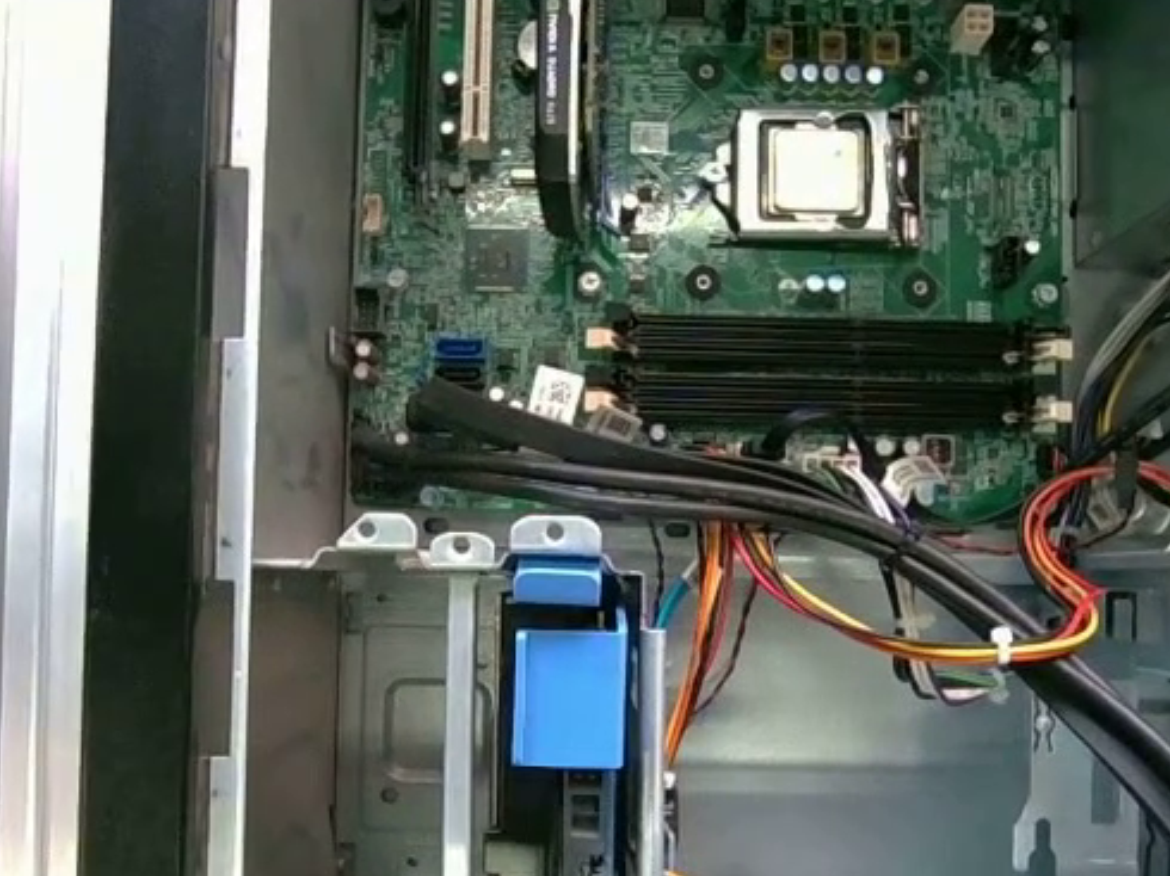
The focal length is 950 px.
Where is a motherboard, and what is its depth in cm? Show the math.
Position in the image: (684, 204)
Opposite edges: (356, 242), (1061, 242)
Span in pixels = 1061 − 356 = 705 px
Physical span ≈ 24.8 cm
Distance = focal length × physical span ÷ span in pixels = 950 × 24.8 ÷ 705 = 33.4 cm
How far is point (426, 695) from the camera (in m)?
0.337
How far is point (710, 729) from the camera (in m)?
0.341
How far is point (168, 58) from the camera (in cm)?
16.9
